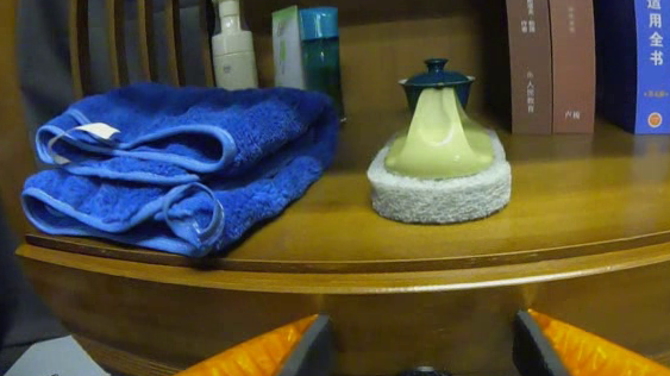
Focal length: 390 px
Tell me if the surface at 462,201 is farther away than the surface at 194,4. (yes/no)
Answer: no
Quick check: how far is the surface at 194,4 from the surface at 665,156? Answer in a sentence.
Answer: The distance is about 53.4 cm.
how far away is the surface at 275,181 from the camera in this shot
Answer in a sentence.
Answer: Its depth is about 21.1 cm.
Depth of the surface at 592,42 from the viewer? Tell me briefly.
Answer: Roughly 24.6 cm.
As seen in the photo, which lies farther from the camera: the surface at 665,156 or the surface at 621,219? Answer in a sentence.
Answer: The surface at 665,156 is further.
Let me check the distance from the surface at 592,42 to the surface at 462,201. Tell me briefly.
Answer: Roughly 22.2 cm.
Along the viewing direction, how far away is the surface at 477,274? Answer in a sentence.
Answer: The depth is 13.3 cm.
